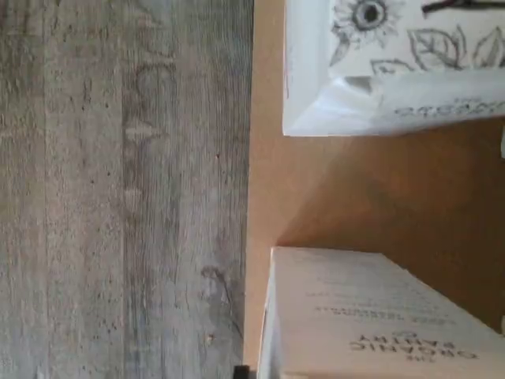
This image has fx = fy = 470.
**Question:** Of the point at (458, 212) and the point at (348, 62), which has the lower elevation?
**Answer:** The point at (458, 212) is lower.

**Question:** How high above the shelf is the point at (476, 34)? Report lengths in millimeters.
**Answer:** Its height is 187 mm.

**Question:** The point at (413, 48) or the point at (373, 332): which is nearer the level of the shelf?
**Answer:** The point at (373, 332) is lower.

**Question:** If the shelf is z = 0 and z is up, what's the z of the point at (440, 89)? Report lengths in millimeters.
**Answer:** Its height is 179 mm.

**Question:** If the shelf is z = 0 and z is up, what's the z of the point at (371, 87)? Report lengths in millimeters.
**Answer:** Its height is 180 mm.

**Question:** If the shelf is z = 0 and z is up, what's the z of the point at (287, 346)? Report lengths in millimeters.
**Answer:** Its height is 168 mm.

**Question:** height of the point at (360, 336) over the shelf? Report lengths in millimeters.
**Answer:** It's 159 mm up.

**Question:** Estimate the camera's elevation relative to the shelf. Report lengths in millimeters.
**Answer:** It's 280 mm up.

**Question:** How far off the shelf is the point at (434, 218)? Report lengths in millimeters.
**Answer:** It's 0 mm up.

